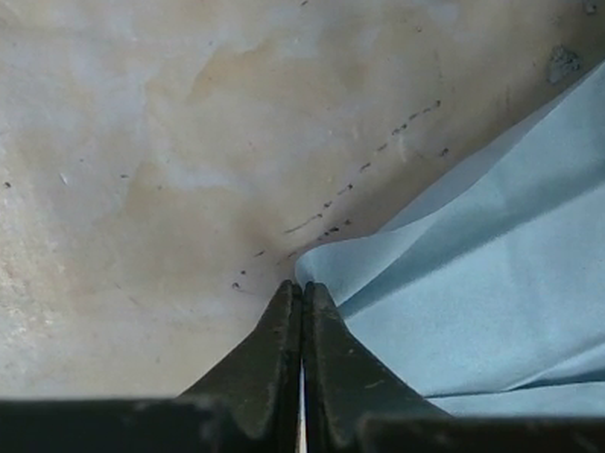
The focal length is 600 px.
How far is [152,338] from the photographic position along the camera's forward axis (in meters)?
0.151

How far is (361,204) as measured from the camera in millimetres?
148

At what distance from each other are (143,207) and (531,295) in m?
0.105

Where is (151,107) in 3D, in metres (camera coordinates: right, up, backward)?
(-0.034, 0.027, -0.134)

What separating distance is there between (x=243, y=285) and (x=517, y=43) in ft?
0.291

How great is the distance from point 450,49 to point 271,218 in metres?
0.059

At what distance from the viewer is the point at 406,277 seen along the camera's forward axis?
0.155 metres

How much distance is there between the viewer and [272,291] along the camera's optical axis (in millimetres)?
152

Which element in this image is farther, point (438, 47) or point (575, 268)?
point (575, 268)

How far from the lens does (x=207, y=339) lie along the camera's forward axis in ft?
0.502

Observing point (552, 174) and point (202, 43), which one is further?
point (552, 174)

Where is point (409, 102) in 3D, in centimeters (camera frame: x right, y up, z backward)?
(2.6, 3.0, -14.2)

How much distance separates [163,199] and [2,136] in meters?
0.038

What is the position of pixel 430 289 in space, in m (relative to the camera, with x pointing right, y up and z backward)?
(0.034, -0.017, -0.157)

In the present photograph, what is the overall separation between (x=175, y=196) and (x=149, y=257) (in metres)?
0.017

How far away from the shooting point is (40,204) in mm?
136

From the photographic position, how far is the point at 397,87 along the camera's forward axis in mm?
141

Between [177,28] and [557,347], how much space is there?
133 mm

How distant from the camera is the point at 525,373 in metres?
0.170

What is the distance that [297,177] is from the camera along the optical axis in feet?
0.471
